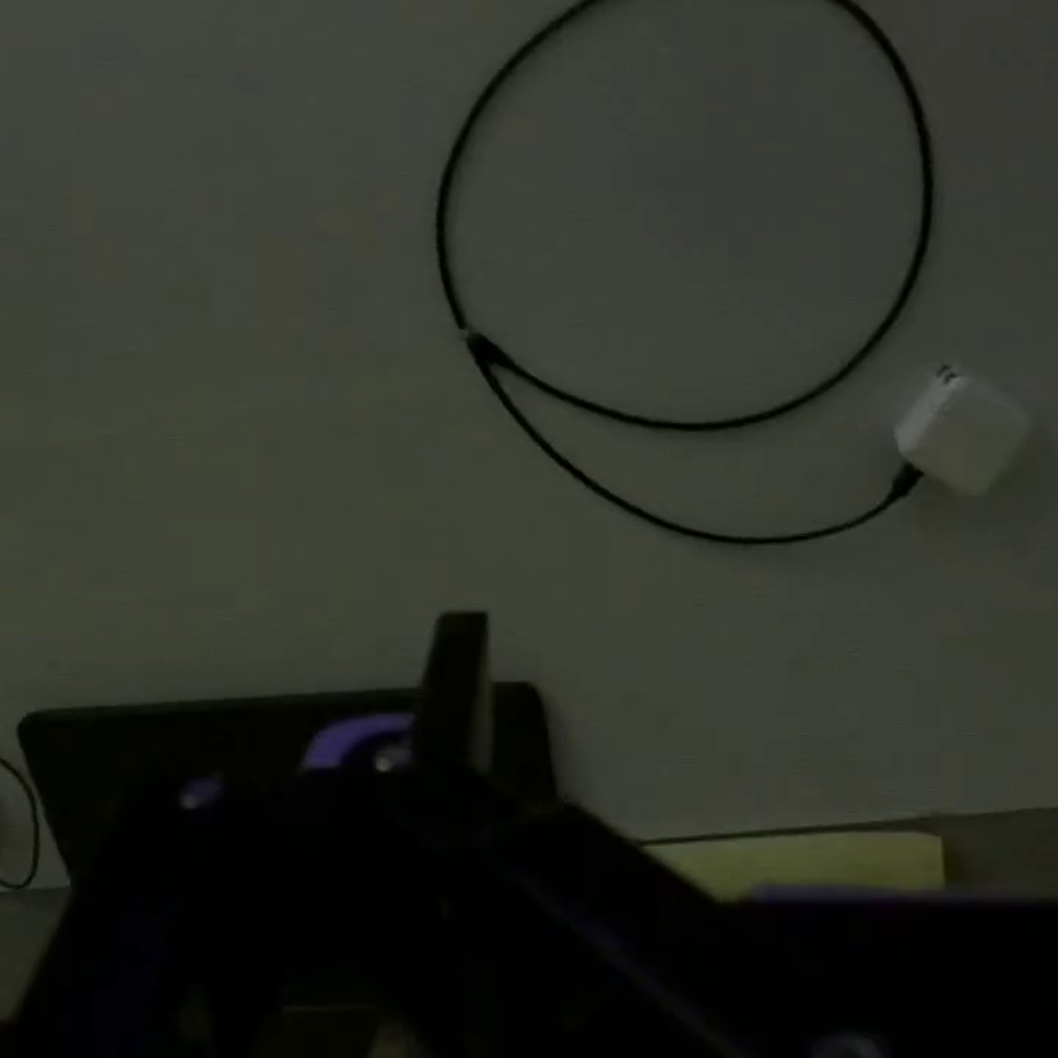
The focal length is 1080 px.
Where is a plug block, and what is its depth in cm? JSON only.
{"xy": [967, 431], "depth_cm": 47.8}
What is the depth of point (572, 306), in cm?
50.7
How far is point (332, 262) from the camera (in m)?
0.51
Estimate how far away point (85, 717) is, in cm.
62.3
